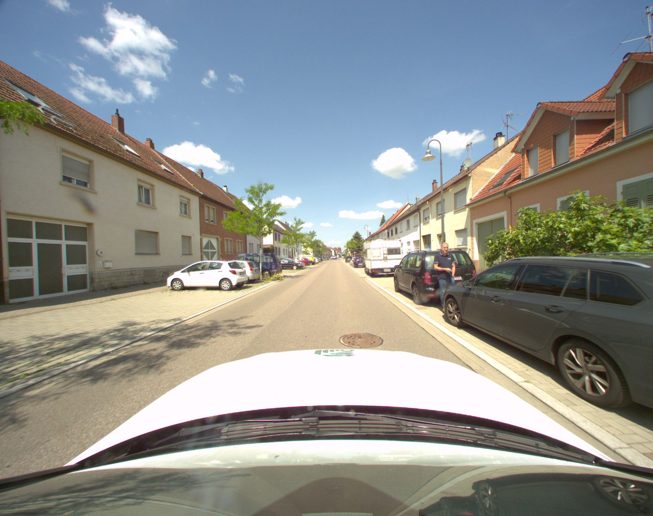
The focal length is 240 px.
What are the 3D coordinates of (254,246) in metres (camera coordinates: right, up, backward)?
(-11.38, 1.45, -36.27)

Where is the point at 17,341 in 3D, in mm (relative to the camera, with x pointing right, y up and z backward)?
(-6230, -1665, -4854)

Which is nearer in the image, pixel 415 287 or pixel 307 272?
pixel 415 287

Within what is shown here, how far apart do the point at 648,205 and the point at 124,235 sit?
21857mm

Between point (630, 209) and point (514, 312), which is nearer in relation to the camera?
point (514, 312)

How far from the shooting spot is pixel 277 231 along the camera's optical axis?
50534 mm

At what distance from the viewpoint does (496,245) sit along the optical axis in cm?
910

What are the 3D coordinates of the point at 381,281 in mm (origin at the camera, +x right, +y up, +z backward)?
(3024, -1455, -14770)

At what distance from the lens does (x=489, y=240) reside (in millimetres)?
9189

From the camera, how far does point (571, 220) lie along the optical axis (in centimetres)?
691

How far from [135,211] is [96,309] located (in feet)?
30.1

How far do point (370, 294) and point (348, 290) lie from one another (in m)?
1.44

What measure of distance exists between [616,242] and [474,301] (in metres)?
5.47

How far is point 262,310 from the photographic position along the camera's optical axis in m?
7.30

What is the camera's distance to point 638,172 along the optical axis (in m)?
7.27

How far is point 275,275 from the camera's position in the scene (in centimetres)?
1755

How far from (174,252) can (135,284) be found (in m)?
4.17

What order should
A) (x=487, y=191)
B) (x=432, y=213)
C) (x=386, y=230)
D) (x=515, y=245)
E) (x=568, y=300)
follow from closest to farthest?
(x=568, y=300), (x=515, y=245), (x=487, y=191), (x=432, y=213), (x=386, y=230)

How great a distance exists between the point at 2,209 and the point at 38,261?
7.60ft

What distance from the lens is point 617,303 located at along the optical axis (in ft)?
7.49

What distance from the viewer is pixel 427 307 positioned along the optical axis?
277 inches

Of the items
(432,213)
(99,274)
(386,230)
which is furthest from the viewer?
(386,230)

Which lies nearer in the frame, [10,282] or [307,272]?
[10,282]
